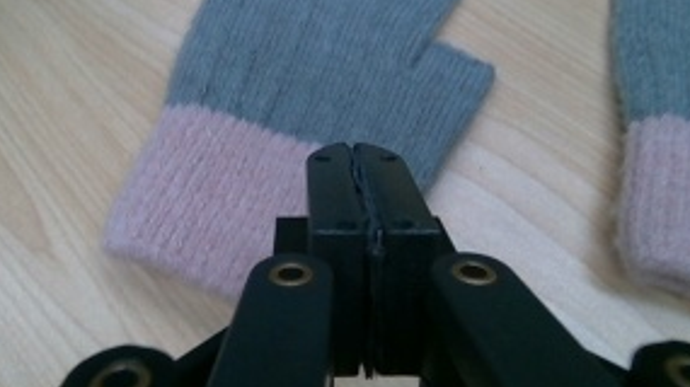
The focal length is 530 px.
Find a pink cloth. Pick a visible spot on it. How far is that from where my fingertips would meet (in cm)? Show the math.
Where the fingertips would meet: at (348, 180), depth ≈ 11.2 cm
Pink cloth: at (216, 175), depth ≈ 16.9 cm
Ahead = object depth - fingertip depth = 16.9 - 11.2 = 5.7 cm
Right of the fingertips ≈ -3.8 cm
Down from the fingertips ≈ 0.2 cm
Straight-line distance = √(ahead² + right² + down²) = √(5.7² + (-3.8)² + 0.2²) = 6.9 cm
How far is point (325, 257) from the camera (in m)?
0.076
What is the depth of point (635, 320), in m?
0.155
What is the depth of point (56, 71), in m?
0.195
